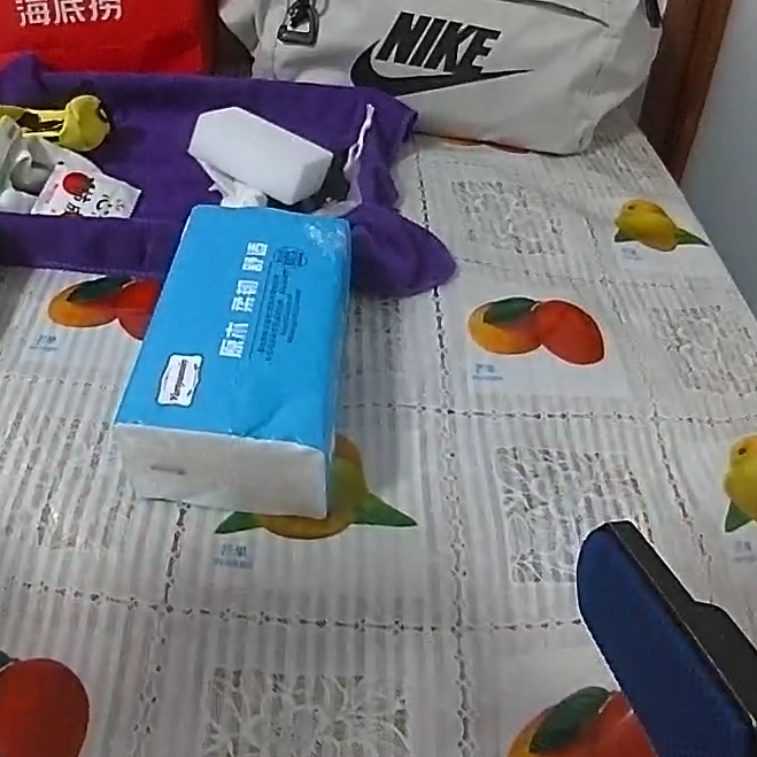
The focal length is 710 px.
Suppose someone pokes the blue tissue pack so it slides right in the picture; does it go away from the centre or toward the centre of the frame?
=> toward the centre
Drag the blue tissue pack horizontally toward the nearest side edge of the frame. Which of its sides is at the front, right or left?
=> left
